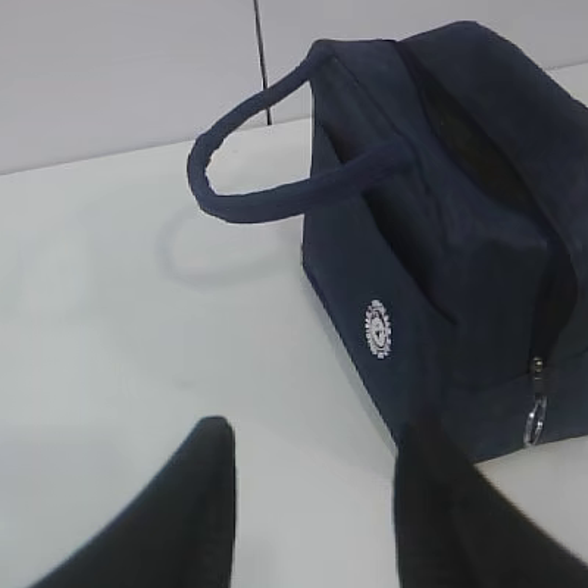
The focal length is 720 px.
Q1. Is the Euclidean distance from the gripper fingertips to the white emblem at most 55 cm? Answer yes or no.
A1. yes

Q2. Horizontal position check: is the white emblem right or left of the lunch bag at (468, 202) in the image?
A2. left

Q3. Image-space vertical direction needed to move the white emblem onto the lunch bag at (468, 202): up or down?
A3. up

